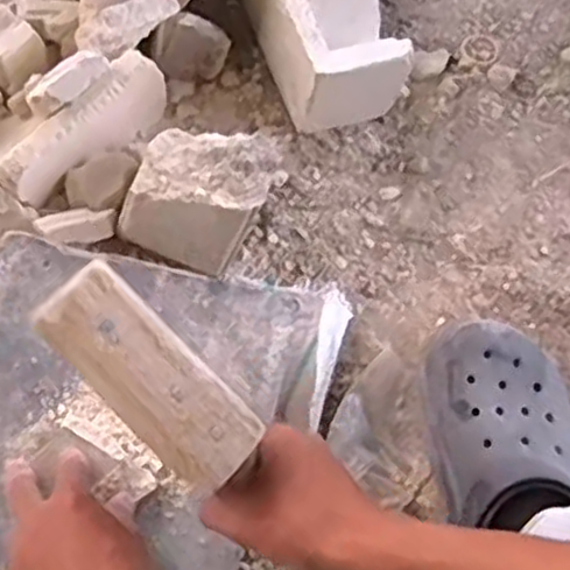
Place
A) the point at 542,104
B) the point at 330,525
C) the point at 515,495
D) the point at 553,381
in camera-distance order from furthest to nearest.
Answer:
the point at 542,104, the point at 553,381, the point at 515,495, the point at 330,525

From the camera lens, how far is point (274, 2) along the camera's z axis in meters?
0.746

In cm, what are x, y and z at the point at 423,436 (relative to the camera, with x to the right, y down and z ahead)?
(11.5, 12.6, 69.2)

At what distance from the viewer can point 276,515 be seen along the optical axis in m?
0.475

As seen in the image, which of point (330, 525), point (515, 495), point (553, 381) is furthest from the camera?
point (553, 381)

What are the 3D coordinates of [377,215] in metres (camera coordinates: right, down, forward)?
(0.086, -0.066, 0.774)

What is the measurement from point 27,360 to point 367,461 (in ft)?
0.916

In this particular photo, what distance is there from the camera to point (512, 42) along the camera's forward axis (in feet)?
2.729

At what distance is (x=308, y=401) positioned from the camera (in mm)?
675

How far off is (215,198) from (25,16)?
27.2 cm

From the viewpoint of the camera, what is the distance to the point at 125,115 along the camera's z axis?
0.739m

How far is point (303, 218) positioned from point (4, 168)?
0.269 m

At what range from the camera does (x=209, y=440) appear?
462 mm

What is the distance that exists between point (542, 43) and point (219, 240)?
1.333ft

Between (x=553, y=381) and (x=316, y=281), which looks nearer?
(x=553, y=381)

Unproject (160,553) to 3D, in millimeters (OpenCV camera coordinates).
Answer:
(-87, 188, 573)

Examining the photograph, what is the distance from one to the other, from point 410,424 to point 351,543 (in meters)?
0.252

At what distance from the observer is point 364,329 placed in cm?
72.5

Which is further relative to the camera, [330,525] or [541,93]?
[541,93]

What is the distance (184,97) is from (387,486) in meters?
0.408

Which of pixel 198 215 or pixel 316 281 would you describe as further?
pixel 316 281

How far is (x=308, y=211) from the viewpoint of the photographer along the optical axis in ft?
2.512

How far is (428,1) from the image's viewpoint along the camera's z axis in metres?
0.855
